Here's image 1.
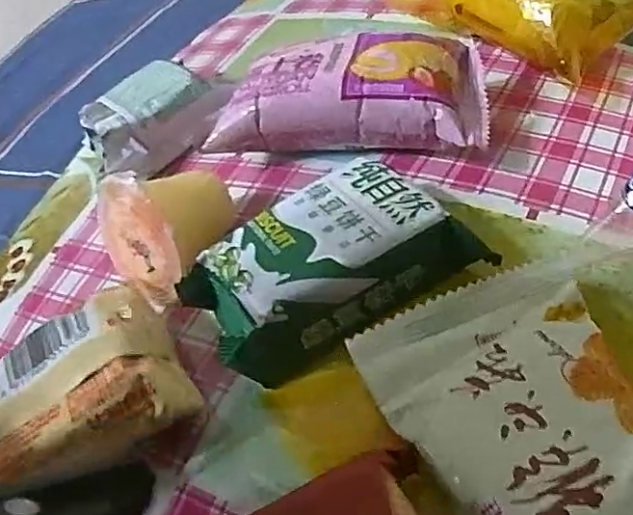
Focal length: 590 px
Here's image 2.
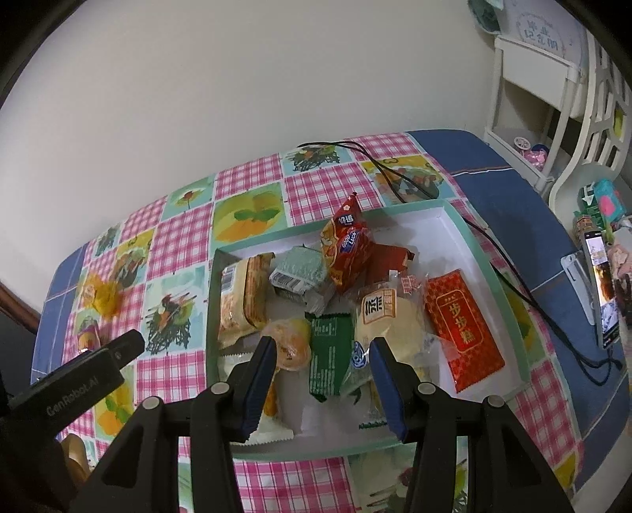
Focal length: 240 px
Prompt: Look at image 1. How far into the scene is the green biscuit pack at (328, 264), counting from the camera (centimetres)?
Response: ~16.0 centimetres

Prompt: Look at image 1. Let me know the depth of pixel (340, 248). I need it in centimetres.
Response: ~16.3 centimetres

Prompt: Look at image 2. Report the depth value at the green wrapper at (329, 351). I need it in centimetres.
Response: ~19.8 centimetres

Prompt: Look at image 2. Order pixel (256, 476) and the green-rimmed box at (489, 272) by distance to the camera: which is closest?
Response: pixel (256, 476)

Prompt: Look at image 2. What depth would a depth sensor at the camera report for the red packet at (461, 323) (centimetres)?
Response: ~20.2 centimetres

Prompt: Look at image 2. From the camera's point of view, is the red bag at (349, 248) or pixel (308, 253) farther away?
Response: pixel (308, 253)

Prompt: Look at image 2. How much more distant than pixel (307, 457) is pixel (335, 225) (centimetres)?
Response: ~6.5 centimetres

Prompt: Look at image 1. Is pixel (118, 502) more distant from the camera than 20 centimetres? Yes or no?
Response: no

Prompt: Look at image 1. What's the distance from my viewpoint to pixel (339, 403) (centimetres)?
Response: ~16.1 centimetres

